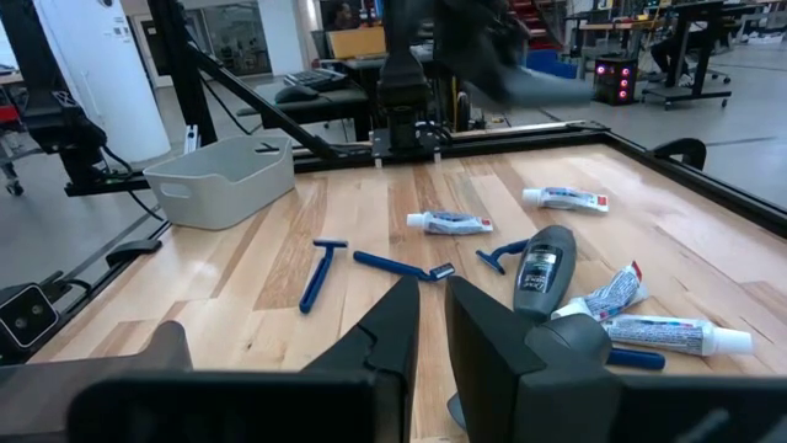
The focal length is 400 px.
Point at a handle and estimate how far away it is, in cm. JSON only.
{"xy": [367, 259], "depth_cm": 43.6}
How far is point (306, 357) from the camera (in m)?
0.320
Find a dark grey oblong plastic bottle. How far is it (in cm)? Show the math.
Location: (547, 263)
Edges: (520, 262), (569, 282)
Size in pixels = √((569 − 520)² + (282 − 262)²) = 53 px
Real size ≈ 4.2 cm
Depth = focal length × real size ÷ size in pixels = 400 × 4.2 ÷ 53 = 31.7 cm
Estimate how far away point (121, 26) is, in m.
3.953
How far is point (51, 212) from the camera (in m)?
3.316
